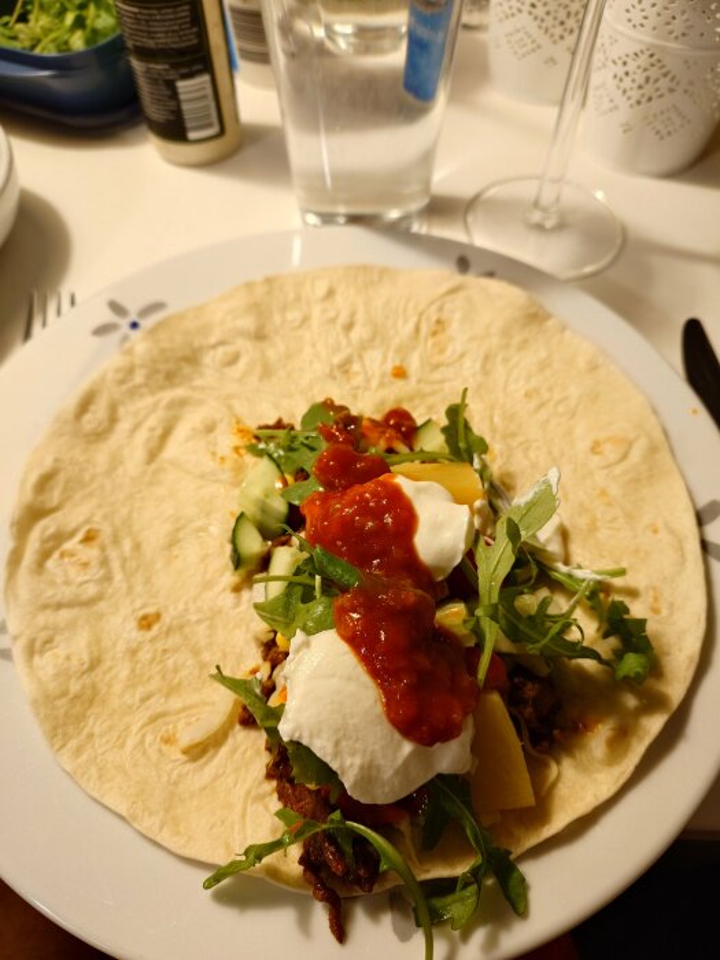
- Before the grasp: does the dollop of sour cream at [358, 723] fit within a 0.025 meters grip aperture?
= no
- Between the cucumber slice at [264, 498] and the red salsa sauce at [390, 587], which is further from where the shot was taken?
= cucumber slice
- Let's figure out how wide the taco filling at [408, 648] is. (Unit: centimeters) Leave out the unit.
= 13.4
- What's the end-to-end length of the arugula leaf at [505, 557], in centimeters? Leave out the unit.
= 7.0
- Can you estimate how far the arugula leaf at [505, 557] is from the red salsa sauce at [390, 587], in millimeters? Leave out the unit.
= 40
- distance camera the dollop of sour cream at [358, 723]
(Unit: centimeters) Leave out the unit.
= 30.0
